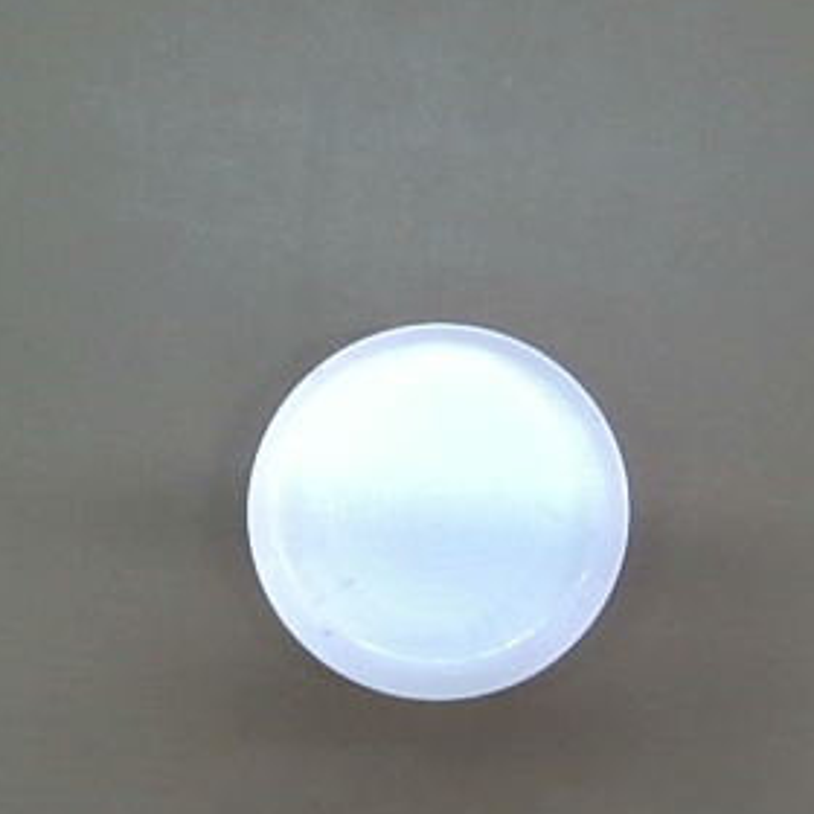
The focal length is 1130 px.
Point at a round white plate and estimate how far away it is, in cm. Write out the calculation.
Location: (437, 489)
Opposite edges: (305, 646), (571, 380)
Apparent span = √((571 − 305)² + (646 − 380)²) = 376 px
Real span ≈ 18.3 cm
Distance = focal length × real span ÷ apparent span = 1130 × 18.3 ÷ 376 = 55.0 cm
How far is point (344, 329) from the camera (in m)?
0.55
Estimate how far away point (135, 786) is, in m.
0.58
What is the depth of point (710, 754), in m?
0.59
